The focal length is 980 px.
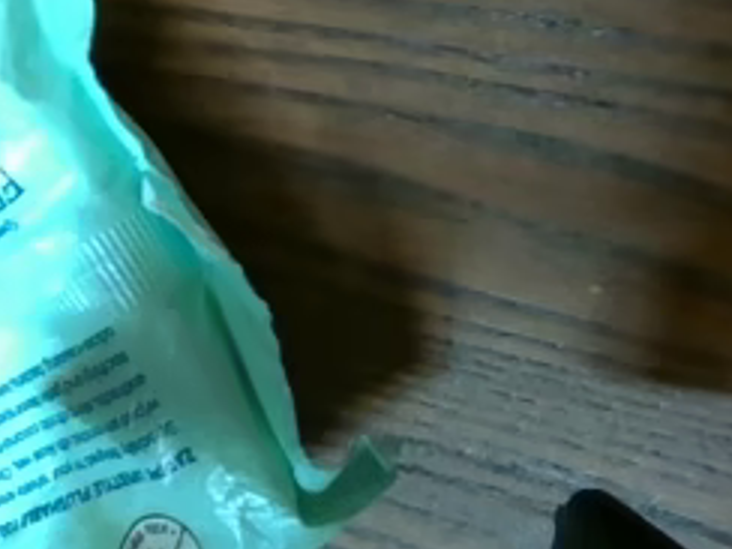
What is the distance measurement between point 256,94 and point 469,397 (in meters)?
0.04

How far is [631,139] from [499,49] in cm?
1.7

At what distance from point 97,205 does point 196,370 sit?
0.068 ft

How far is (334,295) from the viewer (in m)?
0.12

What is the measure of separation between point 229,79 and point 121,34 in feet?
0.05

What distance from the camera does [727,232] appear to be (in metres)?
0.11

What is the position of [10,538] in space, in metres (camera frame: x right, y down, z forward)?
(-0.045, 0.033, 0.122)

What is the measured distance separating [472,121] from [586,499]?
1.68 inches

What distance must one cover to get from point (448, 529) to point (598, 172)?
5.1 cm

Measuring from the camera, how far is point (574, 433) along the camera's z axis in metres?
0.12

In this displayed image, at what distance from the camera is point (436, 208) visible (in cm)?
11.6

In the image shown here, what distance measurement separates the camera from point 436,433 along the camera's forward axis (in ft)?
0.41

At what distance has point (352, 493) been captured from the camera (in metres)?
0.11

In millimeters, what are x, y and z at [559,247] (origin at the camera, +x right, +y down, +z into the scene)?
(22, -3, 114)

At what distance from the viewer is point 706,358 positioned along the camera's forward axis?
11.3 cm

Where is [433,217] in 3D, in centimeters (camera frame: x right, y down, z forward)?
(0.8, -0.7, 11.7)

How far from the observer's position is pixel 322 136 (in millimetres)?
117

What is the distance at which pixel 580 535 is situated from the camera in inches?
3.62
